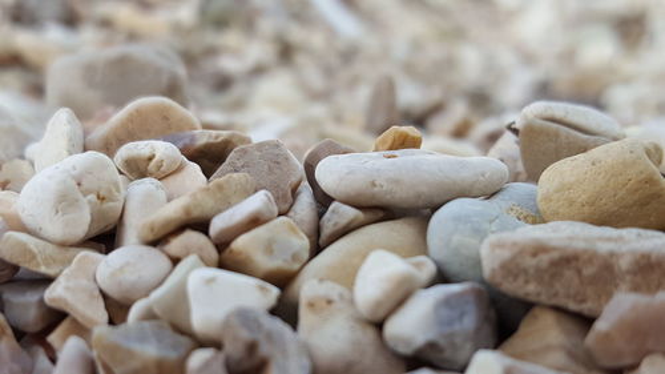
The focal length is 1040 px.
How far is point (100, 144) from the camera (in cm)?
26.4
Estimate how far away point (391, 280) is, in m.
0.199
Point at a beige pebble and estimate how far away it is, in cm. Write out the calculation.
Pixel: (141, 124)
Opposite edges: (85, 140), (188, 111)
Span in the image = √((188 − 85)² + (140 − 111)²) = 107 px
Physical span ≈ 2.8 cm
Distance from the camera = focal length × physical span ÷ span in the image = 1040 × 2.8 ÷ 107 = 27.2 cm
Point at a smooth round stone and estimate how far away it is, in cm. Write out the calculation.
Pixel: (407, 177)
Opposite edges: (317, 179), (507, 177)
Span in the image = √((507 − 317)² + (179 − 177)²) = 190 px
Physical span ≈ 4.2 cm
Distance from the camera = focal length × physical span ÷ span in the image = 1040 × 4.2 ÷ 190 = 23.0 cm
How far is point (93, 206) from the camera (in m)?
0.223
